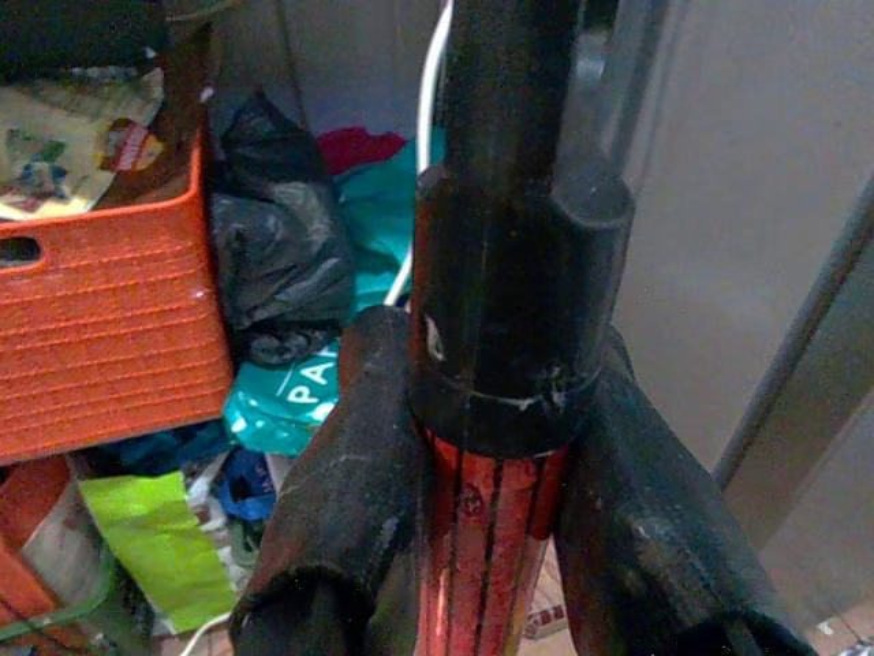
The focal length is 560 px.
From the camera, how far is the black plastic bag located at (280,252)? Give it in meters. Roughly 0.423 meters from the viewpoint.
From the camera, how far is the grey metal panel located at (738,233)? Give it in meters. Roughly 0.391 meters from the viewpoint.
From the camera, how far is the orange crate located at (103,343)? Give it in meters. Roughly 0.387 meters from the viewpoint.
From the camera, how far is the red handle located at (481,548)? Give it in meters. Roughly 0.077 meters from the viewpoint.
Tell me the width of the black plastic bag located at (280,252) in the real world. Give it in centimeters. Around 10.2 centimeters across.
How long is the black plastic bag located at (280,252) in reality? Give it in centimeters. close to 23.1 centimeters
